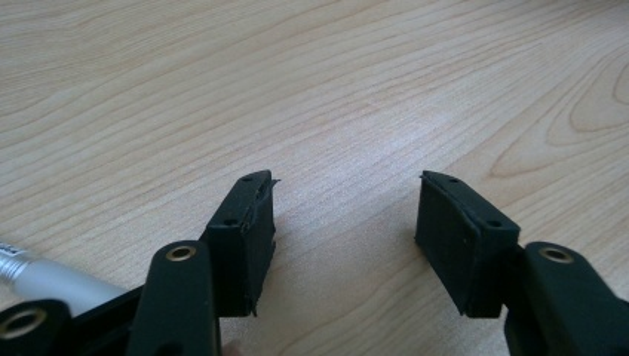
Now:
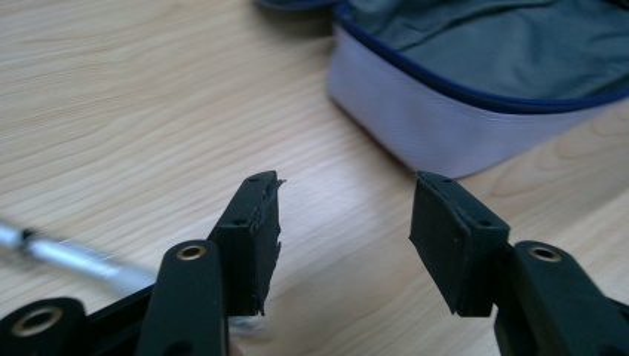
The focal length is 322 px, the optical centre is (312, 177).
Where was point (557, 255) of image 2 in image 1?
[569, 257]
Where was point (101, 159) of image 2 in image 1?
[35, 138]
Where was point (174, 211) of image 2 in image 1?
[113, 197]
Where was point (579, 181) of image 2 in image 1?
[597, 158]
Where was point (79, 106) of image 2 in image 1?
[15, 77]
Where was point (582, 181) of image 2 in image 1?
[600, 158]
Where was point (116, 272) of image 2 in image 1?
[27, 270]
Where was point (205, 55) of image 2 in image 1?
[166, 20]
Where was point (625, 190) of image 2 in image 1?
out of view
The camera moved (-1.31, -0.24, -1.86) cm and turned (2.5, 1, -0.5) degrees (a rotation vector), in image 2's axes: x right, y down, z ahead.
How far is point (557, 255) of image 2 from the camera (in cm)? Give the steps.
Match in image 1: (569, 257)
Lens distortion: small
Corrected for the turn = (569, 257) rotated by (-2.5, -1, 0.5) degrees = (562, 273)
Shift in y = 273 − 255 = 18 px
Pixels from centre = 273 − 177 = 96 px
Depth = (focal length × move down − pixels from centre × move ahead) / shift = (322 × (-0.24) − 96 × (-1.86)) / 18 = (-77.28 − (-178.56)) / 18 = 101.28 / 18 = 5.6 cm
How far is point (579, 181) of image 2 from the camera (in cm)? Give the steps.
Match in image 1: (597, 158)
Lens distortion: small
Corrected for the turn = (597, 158) rotated by (-2.5, -1, 0.5) degrees = (587, 175)
Shift in x = 587 − 579 = 8 px, too small to triangulate
Estimated depth ≈ 14.8 cm
